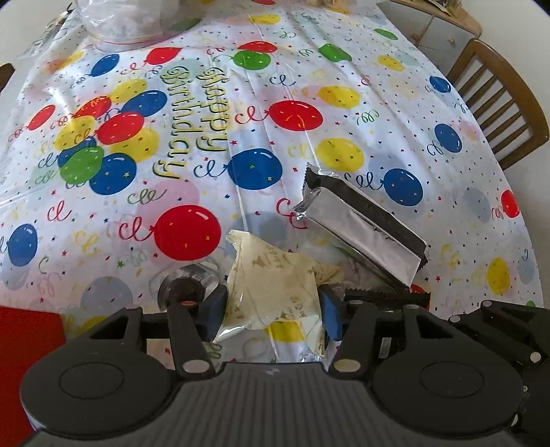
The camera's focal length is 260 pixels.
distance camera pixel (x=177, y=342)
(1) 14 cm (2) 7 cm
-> 2
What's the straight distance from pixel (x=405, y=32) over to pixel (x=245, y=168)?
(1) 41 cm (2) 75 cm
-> 2
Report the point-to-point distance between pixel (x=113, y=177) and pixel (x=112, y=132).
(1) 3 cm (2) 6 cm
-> 2
